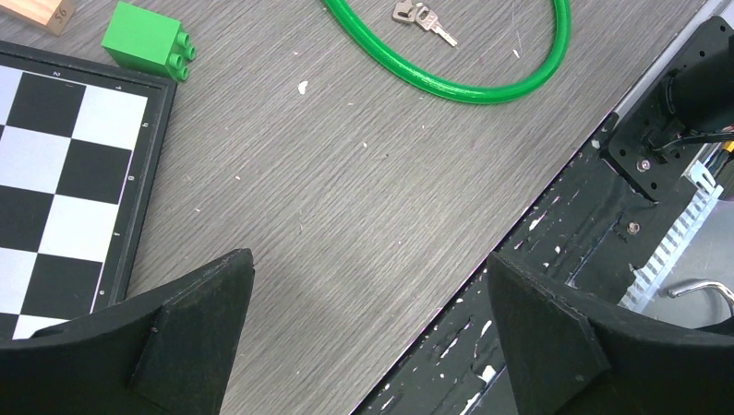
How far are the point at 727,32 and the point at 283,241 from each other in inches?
17.86

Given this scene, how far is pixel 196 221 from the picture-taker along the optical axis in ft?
0.893

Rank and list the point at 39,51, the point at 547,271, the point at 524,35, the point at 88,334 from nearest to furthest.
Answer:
the point at 88,334 → the point at 39,51 → the point at 547,271 → the point at 524,35

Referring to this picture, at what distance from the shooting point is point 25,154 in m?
0.241

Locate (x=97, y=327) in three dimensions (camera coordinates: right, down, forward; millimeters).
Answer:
(-52, 23, 77)

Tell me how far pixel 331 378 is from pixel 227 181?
0.508ft

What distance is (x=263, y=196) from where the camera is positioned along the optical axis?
28.3 centimetres

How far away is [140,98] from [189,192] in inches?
2.62

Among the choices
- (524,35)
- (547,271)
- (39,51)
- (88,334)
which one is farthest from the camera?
(524,35)

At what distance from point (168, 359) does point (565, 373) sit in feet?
0.292

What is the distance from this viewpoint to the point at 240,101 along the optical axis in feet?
0.948

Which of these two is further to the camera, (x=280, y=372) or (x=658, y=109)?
(x=658, y=109)

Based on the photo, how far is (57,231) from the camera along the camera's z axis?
23.8 cm

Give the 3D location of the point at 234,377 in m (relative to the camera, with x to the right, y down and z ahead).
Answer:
(-0.087, 0.113, 0.263)

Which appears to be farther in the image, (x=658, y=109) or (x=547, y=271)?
(x=658, y=109)

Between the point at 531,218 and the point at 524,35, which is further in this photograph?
the point at 524,35

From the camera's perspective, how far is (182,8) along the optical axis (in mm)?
291

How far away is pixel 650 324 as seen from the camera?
0.258ft

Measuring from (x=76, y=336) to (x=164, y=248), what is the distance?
0.697 ft

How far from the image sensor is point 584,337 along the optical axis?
0.259ft

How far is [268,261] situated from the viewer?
0.909 ft

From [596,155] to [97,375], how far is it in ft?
1.222

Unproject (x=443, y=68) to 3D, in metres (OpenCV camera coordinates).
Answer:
(0.062, -0.113, 0.323)
